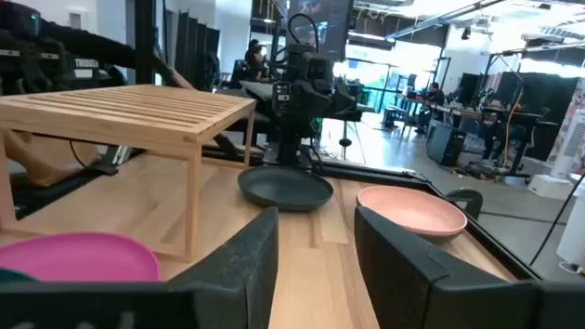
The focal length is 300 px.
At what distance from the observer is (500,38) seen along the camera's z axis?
493.2 cm

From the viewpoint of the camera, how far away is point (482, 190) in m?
3.640

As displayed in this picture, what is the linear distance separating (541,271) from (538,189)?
2.210 m

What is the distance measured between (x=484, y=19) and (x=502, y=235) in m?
3.976

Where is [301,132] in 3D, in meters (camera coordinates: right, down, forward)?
(0.021, -0.078, 0.739)

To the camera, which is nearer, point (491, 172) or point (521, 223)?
point (521, 223)

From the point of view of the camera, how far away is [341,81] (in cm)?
60.3

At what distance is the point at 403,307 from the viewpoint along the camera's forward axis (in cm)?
7.0

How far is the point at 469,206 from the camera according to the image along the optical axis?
684 millimetres

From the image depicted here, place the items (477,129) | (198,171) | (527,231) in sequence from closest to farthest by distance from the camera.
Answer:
1. (198,171)
2. (527,231)
3. (477,129)

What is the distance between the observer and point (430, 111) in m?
5.209

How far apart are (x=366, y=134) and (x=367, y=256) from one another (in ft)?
17.256

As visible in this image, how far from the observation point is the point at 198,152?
0.339 meters

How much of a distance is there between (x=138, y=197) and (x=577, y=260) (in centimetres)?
300.3

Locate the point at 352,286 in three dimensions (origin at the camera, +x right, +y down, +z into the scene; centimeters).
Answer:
(7.5, 15.4, 37.7)

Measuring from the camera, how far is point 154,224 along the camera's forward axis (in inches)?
17.53

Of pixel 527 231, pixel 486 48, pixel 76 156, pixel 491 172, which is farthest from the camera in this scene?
pixel 486 48

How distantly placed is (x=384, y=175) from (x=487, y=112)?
440.3 centimetres

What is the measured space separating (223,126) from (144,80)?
1.416 ft

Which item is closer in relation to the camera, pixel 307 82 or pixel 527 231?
pixel 307 82

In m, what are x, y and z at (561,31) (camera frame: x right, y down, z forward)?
(4.247, -2.104, 4.749)

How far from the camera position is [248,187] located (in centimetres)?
60.4

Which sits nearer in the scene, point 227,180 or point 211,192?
point 211,192
